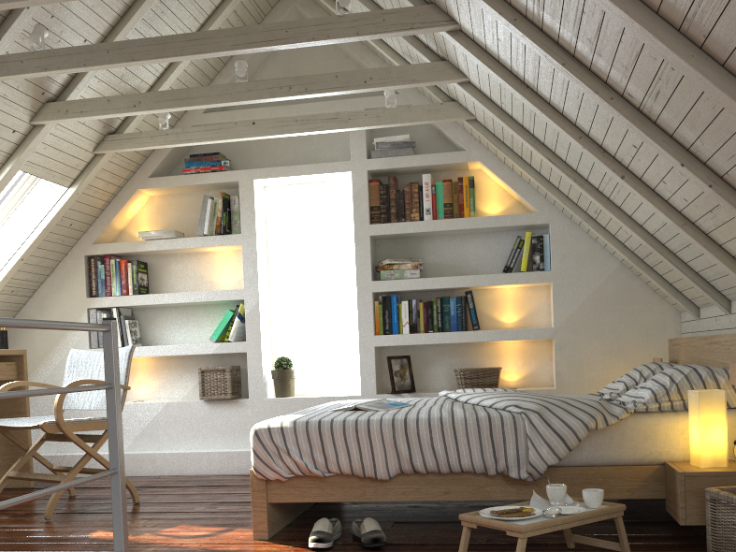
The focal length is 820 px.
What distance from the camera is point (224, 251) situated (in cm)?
528

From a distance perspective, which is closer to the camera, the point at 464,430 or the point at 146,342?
the point at 464,430

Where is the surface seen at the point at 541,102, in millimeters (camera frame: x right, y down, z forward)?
(637, -627, 3123)

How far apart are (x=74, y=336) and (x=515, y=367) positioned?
2.77m

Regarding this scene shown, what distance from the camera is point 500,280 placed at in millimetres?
4759

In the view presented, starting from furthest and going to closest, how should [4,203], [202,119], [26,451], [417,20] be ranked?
[202,119]
[4,203]
[26,451]
[417,20]

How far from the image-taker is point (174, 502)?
3947 millimetres

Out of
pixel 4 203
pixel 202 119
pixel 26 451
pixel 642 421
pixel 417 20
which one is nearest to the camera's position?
pixel 642 421

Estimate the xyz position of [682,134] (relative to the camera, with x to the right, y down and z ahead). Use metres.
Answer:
(0.88, -0.39, 2.37)

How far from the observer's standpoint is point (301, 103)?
5.28 metres

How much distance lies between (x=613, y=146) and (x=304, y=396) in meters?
2.70

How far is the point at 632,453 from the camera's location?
2.83 meters

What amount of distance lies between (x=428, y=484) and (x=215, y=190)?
116 inches

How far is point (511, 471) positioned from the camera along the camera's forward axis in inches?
111

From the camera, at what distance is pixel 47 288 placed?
5.26 m

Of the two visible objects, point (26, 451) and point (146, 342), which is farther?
point (146, 342)

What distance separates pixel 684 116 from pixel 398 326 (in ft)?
9.20

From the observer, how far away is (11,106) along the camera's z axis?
3.93 metres

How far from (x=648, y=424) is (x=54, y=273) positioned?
12.7 ft

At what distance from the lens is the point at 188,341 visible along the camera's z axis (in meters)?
5.28

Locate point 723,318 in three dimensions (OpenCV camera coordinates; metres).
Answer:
(1.57, 0.19, 3.63)

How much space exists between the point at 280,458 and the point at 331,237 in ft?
8.28

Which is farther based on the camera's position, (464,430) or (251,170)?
(251,170)
